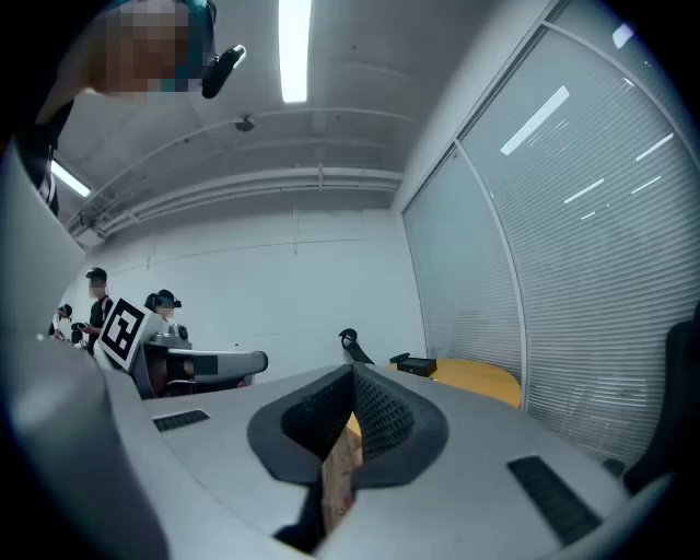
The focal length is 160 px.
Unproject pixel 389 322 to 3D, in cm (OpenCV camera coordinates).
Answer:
(47.7, 52.6, 203.5)

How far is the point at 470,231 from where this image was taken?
1.105 meters

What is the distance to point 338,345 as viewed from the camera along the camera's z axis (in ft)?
6.167

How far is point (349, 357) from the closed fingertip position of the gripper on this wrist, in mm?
1957

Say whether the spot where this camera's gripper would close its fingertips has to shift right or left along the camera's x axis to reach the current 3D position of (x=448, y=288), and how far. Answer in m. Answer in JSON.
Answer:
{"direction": "right", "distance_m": 0.910}

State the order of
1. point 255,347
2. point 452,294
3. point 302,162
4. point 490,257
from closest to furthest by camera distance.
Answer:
point 490,257 < point 452,294 < point 255,347 < point 302,162

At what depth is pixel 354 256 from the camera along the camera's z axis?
2167 mm

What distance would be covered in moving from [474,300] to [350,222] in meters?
1.808

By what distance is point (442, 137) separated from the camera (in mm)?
1134

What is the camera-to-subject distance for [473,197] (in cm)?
102.3

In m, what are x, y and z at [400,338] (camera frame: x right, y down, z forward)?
(0.621, 0.740, 2.005)

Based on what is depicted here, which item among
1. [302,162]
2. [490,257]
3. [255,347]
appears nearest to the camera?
[490,257]

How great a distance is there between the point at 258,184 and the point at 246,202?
0.587 meters

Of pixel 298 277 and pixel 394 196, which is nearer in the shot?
pixel 298 277

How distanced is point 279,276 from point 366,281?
3.630 feet

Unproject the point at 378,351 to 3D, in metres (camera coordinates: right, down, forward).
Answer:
(0.329, 0.876, 1.935)

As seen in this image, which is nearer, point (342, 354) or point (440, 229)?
point (440, 229)

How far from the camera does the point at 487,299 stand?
101.1 centimetres

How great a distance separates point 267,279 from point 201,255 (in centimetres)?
111.4

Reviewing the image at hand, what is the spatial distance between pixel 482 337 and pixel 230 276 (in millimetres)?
2747

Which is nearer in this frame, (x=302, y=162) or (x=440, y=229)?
(x=440, y=229)

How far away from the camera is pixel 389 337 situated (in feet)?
6.534

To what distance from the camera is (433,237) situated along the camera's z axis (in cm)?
157.2

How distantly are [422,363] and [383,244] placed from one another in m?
1.636

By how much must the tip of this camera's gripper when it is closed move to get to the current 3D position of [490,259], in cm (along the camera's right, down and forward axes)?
(98.2, -20.1, 85.8)

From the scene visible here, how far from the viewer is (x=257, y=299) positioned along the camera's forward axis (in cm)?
185.4

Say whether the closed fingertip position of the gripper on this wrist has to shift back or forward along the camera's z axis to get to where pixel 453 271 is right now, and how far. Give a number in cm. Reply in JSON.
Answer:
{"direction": "forward", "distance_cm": 124.3}
